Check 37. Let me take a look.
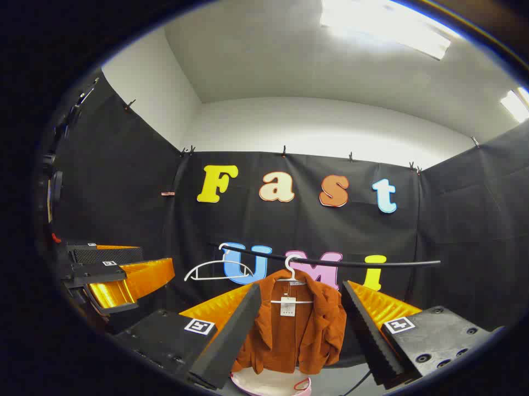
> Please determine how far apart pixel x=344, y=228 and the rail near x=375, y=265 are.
About 69.2 cm
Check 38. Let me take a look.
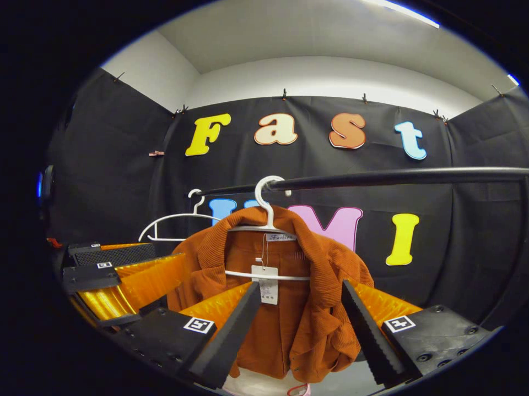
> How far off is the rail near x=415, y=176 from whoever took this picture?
About 12.1 cm
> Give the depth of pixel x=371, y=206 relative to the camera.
About 66.6 cm
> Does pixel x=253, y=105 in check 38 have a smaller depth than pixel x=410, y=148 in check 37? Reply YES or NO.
YES
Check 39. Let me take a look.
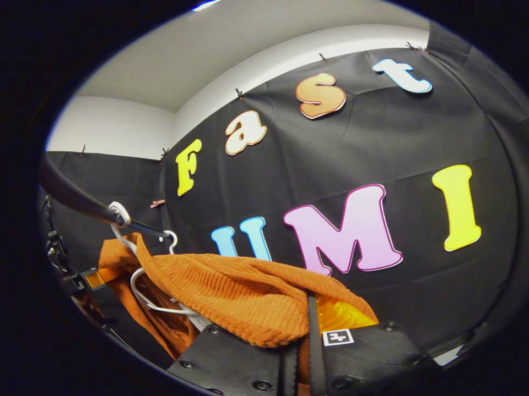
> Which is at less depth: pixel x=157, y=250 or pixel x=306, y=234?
Pixel x=306, y=234
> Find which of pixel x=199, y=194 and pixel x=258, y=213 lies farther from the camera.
Pixel x=199, y=194
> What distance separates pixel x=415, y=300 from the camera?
About 29.9 cm
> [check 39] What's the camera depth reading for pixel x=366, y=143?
About 44.5 cm
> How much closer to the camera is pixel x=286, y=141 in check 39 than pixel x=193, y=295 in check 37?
37.7 cm
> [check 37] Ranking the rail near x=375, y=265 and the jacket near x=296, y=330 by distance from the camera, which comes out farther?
The jacket
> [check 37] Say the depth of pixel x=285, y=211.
About 107.3 cm
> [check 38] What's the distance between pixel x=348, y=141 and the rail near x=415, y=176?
About 73.6 cm
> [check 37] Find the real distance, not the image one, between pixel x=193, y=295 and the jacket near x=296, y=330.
About 85.9 cm
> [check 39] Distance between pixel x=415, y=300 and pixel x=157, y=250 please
About 130.3 cm
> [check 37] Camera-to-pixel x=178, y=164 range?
About 130.6 cm
